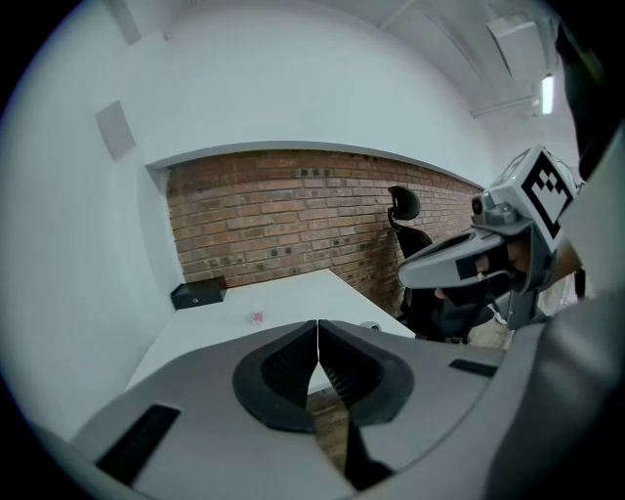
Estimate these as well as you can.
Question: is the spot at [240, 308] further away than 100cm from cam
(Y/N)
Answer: N

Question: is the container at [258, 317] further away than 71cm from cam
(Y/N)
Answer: N

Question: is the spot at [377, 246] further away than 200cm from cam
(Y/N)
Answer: N

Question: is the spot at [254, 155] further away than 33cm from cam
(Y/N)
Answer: Y

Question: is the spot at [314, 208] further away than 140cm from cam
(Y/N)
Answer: N

